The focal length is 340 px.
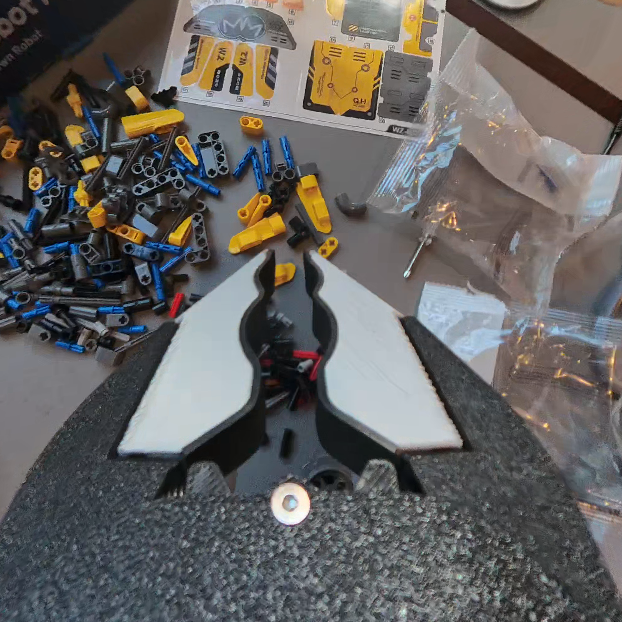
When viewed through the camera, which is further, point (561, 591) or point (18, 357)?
point (18, 357)

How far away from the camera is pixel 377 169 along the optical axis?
0.743 ft

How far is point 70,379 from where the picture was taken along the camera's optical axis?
0.648ft

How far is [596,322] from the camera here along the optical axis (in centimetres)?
19.6

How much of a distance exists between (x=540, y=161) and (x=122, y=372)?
24.0 cm

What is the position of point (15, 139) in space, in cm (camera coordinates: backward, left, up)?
(-20.0, 19.1, 11.2)

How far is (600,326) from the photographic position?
0.195 m

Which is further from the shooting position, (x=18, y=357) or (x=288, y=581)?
(x=18, y=357)

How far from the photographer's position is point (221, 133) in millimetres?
217

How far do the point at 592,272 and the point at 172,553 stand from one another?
0.284m

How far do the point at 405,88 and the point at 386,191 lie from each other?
0.331 feet

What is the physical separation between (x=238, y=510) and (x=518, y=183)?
8.95 inches

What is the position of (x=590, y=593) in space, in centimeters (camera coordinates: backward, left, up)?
(-5.1, -3.8, -3.8)

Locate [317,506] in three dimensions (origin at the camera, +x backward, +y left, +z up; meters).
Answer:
(-0.054, -0.001, -0.030)

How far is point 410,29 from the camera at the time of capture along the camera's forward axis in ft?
0.774

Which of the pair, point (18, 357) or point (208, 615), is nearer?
point (208, 615)

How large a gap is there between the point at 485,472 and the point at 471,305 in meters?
0.159

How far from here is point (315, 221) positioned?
217mm

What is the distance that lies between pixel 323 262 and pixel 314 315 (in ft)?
0.086

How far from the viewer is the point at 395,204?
19.2 centimetres

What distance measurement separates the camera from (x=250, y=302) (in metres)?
0.102
